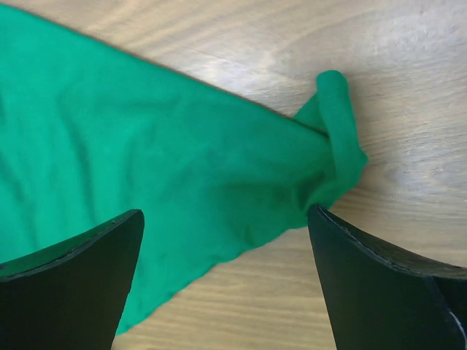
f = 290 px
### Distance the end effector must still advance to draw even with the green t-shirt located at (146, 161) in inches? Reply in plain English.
2.4in forward.

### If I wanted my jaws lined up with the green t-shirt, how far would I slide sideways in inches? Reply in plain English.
Roughly 2.3in left for the green t-shirt.

